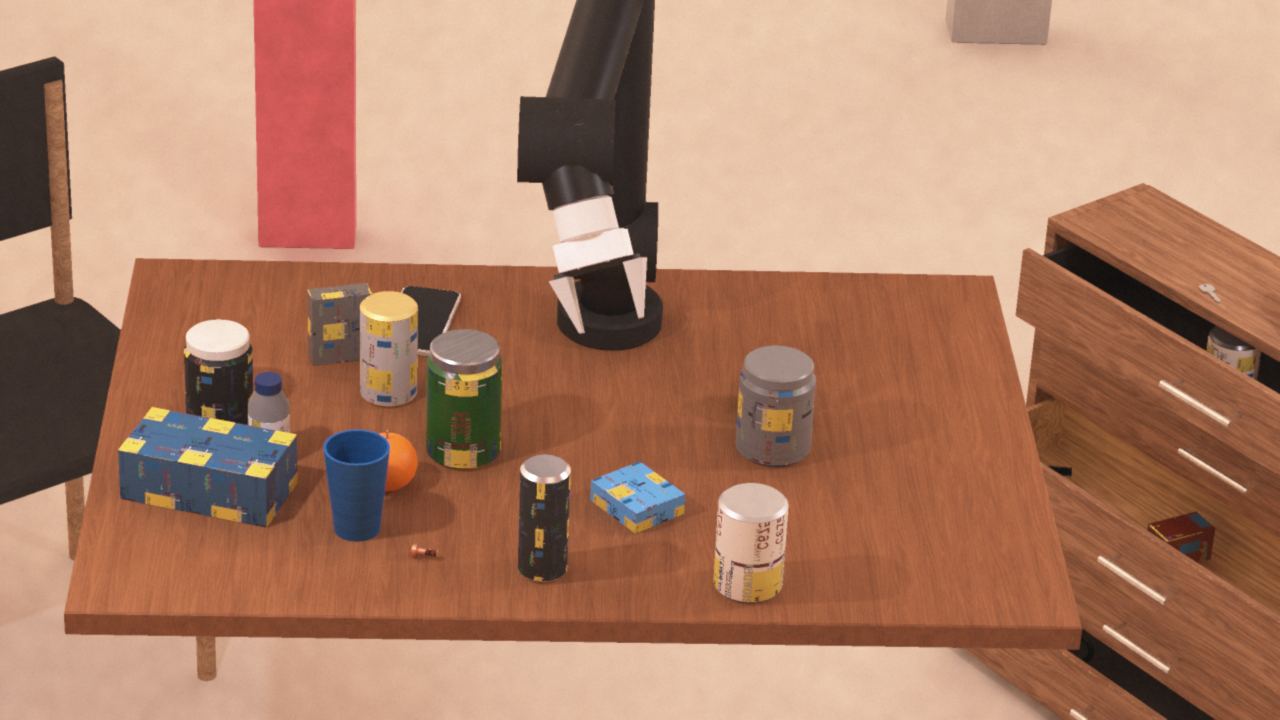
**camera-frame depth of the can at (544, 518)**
3.50 m.

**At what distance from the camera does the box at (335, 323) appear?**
3.89 m.

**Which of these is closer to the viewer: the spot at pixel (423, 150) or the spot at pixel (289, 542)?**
The spot at pixel (289, 542).

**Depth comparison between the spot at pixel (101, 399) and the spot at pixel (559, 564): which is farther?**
The spot at pixel (101, 399).

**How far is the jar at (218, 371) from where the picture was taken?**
3.73 m.

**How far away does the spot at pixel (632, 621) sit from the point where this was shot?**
3.50 m.

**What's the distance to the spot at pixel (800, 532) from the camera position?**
3.65 m.

